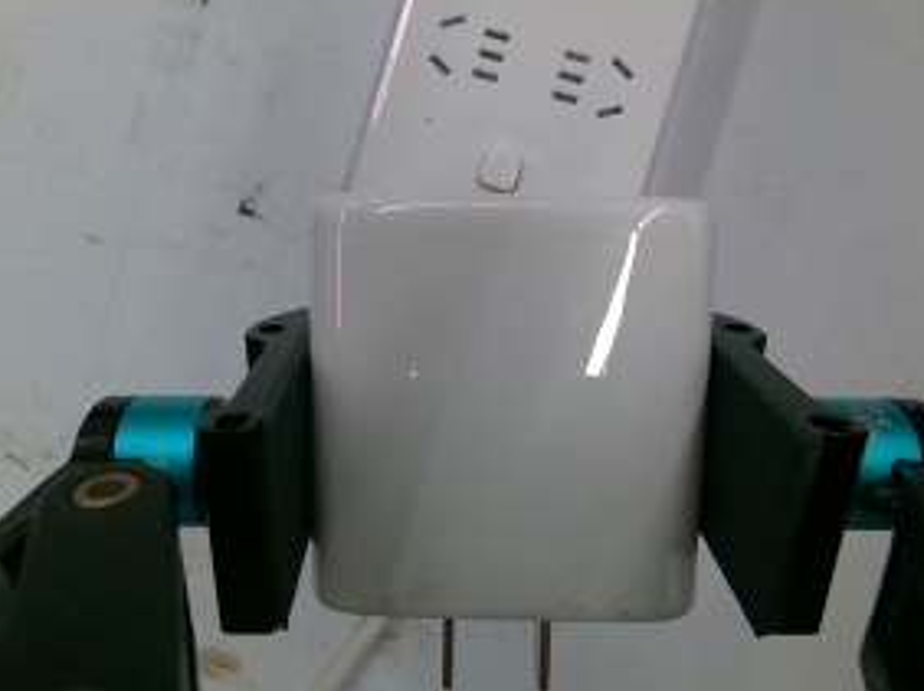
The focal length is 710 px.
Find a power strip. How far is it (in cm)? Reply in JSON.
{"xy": [535, 50], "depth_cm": 21.6}
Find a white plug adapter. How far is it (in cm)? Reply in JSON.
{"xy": [512, 312], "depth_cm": 7.1}
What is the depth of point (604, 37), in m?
0.215
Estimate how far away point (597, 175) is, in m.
0.216
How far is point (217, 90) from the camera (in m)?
0.252
